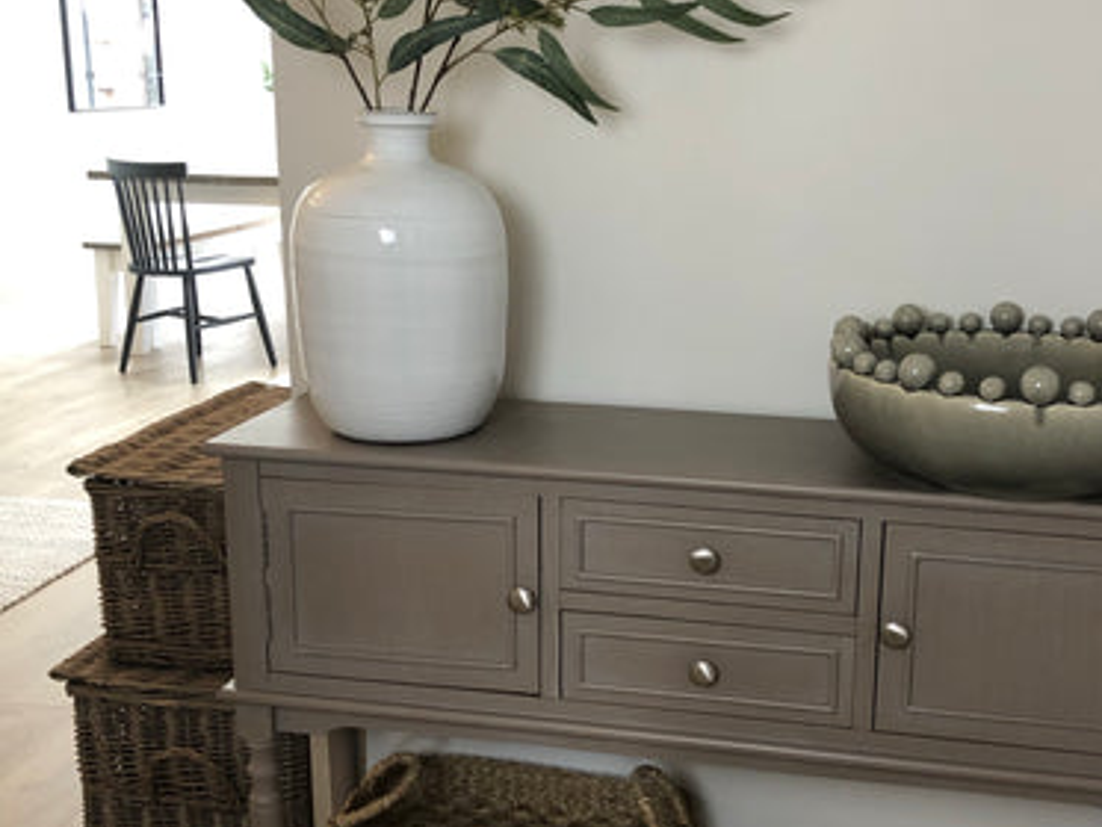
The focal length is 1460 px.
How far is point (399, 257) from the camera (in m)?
1.702
